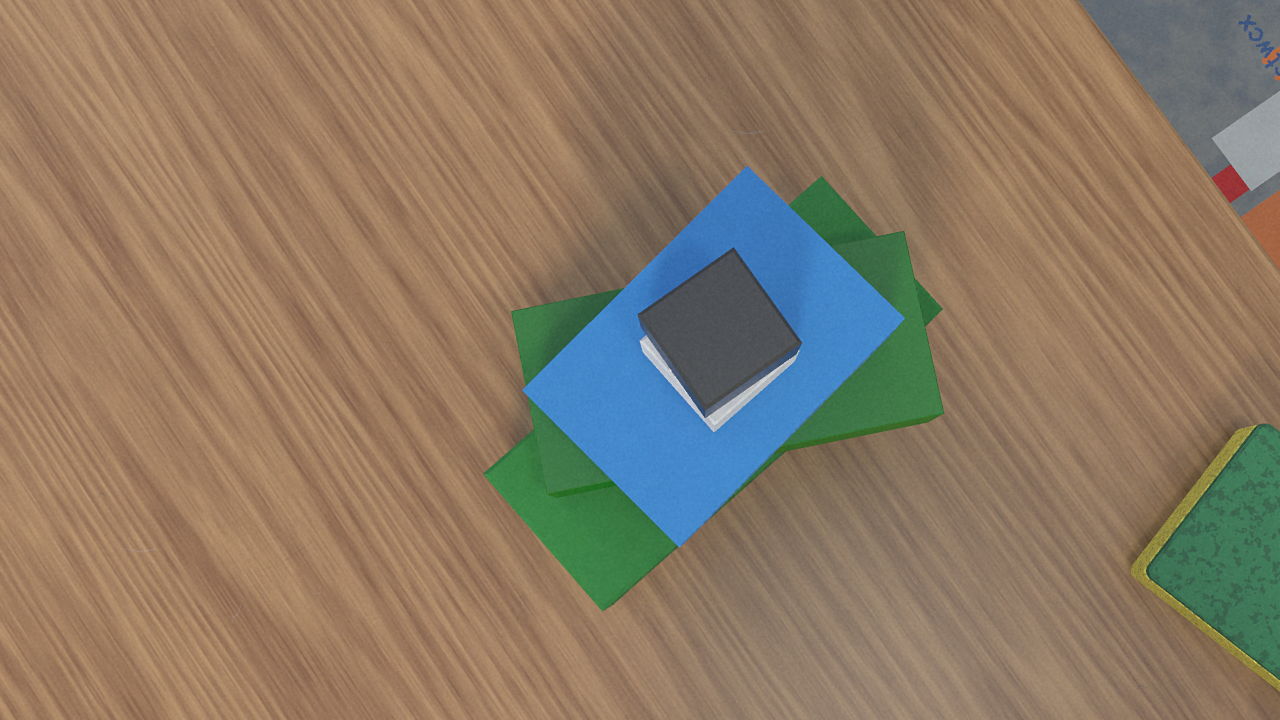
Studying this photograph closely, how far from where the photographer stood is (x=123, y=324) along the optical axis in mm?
687

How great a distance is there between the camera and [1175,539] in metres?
0.64

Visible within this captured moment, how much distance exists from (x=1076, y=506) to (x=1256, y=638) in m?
0.08

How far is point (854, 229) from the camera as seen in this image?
605 millimetres

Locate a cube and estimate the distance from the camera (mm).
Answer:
(719, 332), 453 mm

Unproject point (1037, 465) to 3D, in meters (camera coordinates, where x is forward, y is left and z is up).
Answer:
(0.670, -0.145, -0.039)

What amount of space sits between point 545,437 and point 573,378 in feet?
0.17

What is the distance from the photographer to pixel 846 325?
0.51m

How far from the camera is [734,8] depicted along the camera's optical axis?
69.1 cm

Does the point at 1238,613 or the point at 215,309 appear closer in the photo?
the point at 1238,613

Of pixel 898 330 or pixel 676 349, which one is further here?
pixel 898 330

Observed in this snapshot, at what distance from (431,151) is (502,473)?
0.491ft

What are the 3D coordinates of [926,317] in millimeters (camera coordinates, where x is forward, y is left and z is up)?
(601, -94, 14)

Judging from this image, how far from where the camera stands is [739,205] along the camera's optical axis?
516 millimetres

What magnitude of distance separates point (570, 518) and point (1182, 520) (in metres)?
0.22

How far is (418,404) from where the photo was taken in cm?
68.0

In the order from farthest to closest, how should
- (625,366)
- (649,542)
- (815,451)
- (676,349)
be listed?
(815,451), (649,542), (625,366), (676,349)

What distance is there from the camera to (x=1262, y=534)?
635 mm
